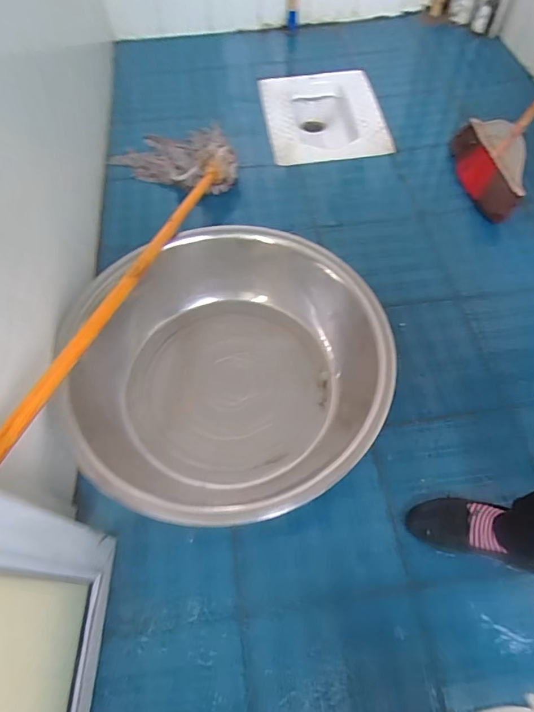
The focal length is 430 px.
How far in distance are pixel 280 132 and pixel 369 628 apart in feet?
4.880

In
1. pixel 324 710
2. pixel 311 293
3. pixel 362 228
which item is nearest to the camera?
pixel 324 710

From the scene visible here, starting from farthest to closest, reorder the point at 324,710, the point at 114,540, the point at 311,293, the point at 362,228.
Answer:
the point at 362,228 → the point at 311,293 → the point at 114,540 → the point at 324,710

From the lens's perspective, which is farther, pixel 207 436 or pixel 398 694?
pixel 207 436

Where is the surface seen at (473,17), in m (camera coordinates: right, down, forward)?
(0.890, -1.462, 1.866)

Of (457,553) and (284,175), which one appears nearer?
(457,553)

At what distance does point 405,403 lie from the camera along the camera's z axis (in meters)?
0.927

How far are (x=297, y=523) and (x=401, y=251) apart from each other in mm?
774

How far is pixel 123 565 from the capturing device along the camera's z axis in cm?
75.6

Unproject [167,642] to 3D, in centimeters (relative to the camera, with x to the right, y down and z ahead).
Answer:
(-16.3, 47.0, 70.8)

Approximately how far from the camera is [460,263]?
114.2 centimetres

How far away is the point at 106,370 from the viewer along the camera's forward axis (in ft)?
2.911

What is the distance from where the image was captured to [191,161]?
1309mm

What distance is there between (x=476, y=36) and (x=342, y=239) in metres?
1.501

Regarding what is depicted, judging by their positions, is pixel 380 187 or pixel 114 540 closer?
pixel 114 540

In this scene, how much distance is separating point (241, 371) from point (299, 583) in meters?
0.452

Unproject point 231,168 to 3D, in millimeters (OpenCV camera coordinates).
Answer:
(-105, -558, 1285)

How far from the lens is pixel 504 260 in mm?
1139

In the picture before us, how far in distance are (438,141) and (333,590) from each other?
4.800ft

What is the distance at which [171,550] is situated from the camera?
777mm

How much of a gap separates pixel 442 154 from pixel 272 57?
0.867 meters

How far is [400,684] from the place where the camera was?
68.4 cm

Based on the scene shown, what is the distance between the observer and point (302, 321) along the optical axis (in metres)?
1.029
